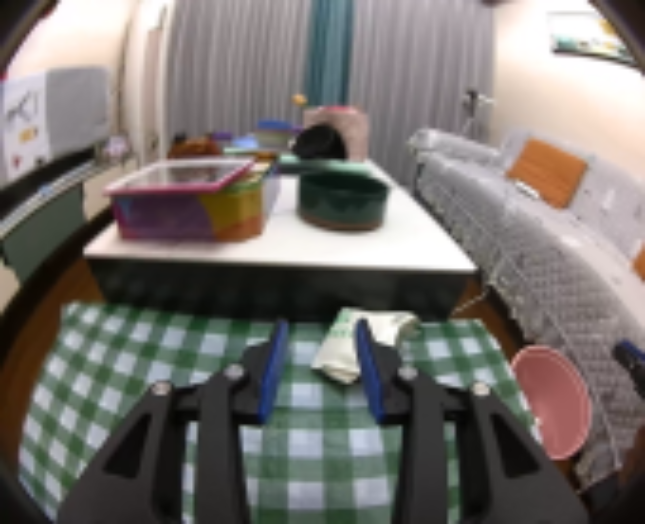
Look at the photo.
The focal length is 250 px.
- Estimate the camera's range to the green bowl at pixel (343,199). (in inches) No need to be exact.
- 13 inches
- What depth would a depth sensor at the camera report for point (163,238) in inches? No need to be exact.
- 11 inches
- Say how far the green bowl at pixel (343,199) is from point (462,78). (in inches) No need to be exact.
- 92 inches
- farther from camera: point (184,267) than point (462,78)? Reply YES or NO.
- NO
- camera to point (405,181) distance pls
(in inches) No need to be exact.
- 83 inches
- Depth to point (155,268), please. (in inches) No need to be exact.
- 11 inches
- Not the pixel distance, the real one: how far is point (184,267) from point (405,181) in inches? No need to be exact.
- 86 inches
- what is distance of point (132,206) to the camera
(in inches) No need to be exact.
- 10 inches
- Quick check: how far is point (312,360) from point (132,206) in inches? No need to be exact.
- 12 inches
